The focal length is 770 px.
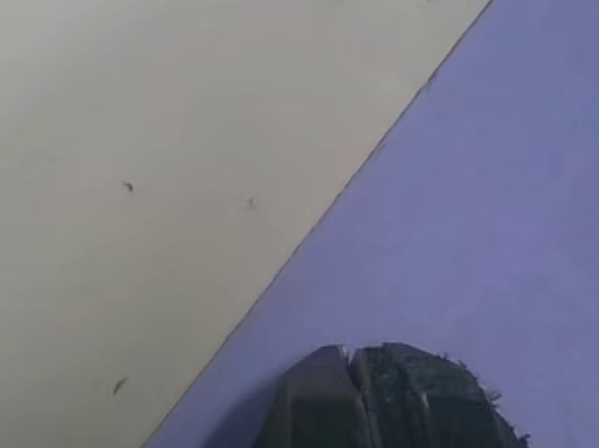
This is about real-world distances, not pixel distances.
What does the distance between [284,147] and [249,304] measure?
29mm

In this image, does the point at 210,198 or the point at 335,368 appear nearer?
the point at 335,368

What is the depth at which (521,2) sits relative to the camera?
145 millimetres

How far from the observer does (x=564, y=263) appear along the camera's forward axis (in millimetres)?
116

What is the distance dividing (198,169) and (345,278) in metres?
0.03

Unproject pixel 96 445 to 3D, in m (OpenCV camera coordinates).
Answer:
(-0.024, 0.027, 0.091)

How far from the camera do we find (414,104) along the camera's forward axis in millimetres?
127

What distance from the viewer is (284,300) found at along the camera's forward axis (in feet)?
0.35

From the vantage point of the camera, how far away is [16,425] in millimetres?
91

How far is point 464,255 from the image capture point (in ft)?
0.37

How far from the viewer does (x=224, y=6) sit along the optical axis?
0.13 m

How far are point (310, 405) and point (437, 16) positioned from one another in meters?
0.10

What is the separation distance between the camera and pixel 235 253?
11.1 cm

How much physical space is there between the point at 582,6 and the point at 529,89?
0.03m

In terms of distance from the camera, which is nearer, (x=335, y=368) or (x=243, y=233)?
(x=335, y=368)

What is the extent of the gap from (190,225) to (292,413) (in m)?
0.05

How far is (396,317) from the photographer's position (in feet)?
0.35

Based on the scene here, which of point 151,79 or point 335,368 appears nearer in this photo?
point 335,368

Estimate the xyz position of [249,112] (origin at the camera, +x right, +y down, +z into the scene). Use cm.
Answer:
(-0.8, -1.7, 12.5)

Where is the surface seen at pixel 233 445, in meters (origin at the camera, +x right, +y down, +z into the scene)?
(-0.008, 0.027, 0.092)

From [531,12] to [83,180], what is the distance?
3.39 inches
